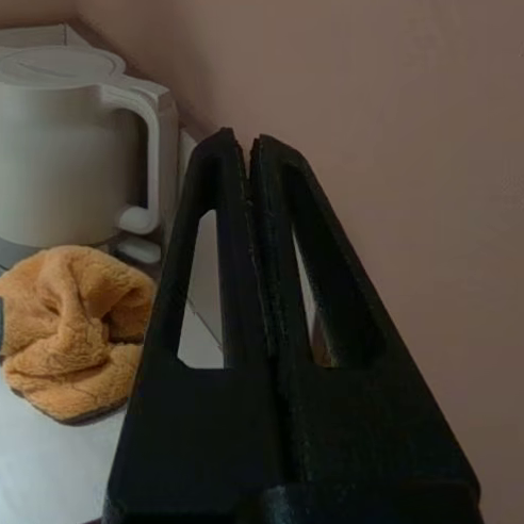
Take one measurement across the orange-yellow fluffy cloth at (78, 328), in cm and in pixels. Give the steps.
True span ≈ 12.7 cm
Opposite edges: (53, 247), (105, 414)
Apparent span = √((105 − 53)² + (414 − 247)²) = 175 px
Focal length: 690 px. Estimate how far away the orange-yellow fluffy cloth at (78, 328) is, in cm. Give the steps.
Depth = focal length × true span ÷ apparent span = 690 × 12.7 ÷ 175 = 50.1 cm
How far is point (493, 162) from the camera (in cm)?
29.7
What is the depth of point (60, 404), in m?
0.471
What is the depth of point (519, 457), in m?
0.314
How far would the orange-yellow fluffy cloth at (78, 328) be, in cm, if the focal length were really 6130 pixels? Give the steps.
Depth = focal length × true span ÷ apparent span = 6130 × 12.7 ÷ 175 = 444.9 cm
